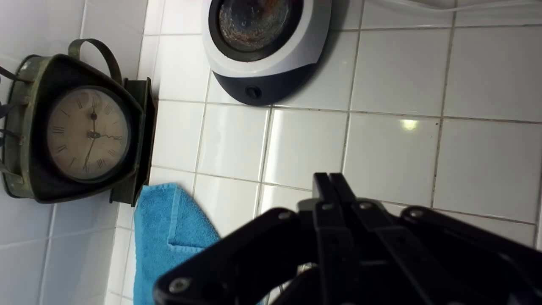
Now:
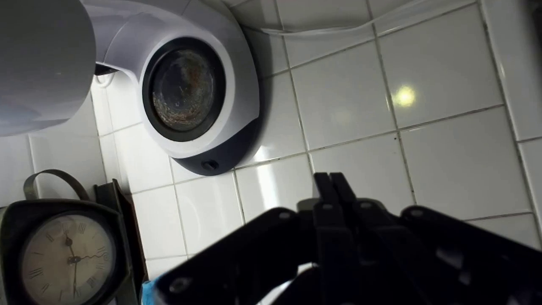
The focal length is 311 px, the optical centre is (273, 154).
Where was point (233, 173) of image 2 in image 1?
[269, 110]
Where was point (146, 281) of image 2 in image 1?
[146, 185]
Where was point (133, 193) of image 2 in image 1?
[160, 99]
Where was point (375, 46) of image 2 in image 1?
[449, 34]
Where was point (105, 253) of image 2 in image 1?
[120, 142]
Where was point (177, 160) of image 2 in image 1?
[219, 77]
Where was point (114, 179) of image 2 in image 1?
[148, 78]
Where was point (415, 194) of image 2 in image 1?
[436, 179]
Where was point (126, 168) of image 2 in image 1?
[161, 73]
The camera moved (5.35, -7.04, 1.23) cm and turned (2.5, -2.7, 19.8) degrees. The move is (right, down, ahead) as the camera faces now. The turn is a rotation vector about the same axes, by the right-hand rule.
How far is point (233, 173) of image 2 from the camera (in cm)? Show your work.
Match in image 1: (269, 110)
Lens distortion: small
Corrected for the turn = (269, 110) rotated by (-2.5, 2.7, -19.8) degrees = (271, 125)
Disparity in y = 125 - 173 = -48 px
Pixels from centre = 125 - 154 = -29 px
Depth = (focal length · move down - pixels from centre · move ahead) / disparity = (311 · (-7.04) - (-29) · 1.23) / (-48) = (-2189.44 - (-35.67)) / (-48) = -2153.77 / (-48) = 44.9 cm
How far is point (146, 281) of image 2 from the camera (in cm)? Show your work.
Match in image 1: (146, 185)
Lens distortion: small
Corrected for the turn = (146, 185) rotated by (-2.5, 2.7, -19.8) degrees = (182, 236)
Disparity in y = 236 - 281 = -45 px
Pixels from centre = 236 - 154 = 82 px
Depth = (focal length · move down - pixels from centre · move ahead) / disparity = (311 · (-7.04) - 82 · 1.23) / (-45) = (-2189.44 - 100.86) / (-45) = -2290.3 / (-45) = 50.9 cm
